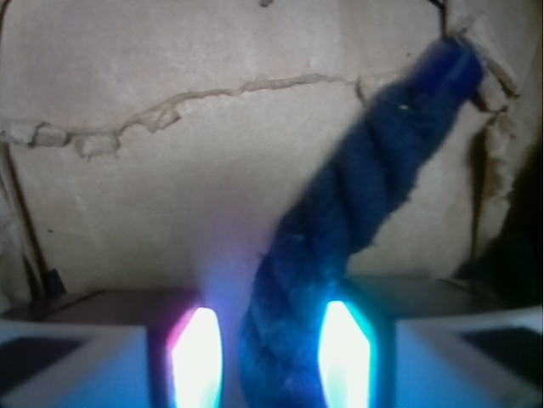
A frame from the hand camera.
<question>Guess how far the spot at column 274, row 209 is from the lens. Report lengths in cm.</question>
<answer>Somewhere near 6.2 centimetres.</answer>
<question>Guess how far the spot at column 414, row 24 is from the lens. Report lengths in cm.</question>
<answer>Somewhere near 6.2 centimetres.</answer>
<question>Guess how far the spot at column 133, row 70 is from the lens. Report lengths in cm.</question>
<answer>Somewhere near 5.5 centimetres.</answer>
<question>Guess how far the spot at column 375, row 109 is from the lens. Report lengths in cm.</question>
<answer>Somewhere near 6.3 centimetres.</answer>
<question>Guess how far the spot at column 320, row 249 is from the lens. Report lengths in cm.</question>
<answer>Somewhere near 6.2 centimetres.</answer>
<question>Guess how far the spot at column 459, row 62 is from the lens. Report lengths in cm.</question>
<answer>Somewhere near 6.1 centimetres.</answer>
